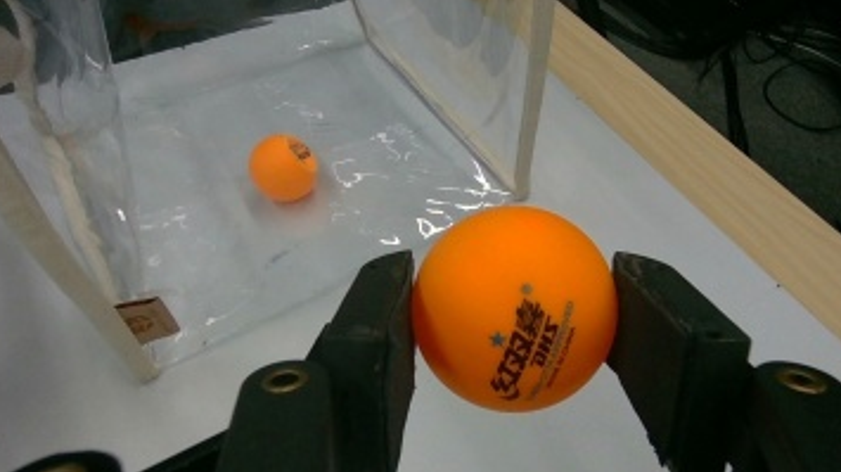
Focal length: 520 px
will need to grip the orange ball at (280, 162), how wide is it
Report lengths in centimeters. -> 3.8 cm
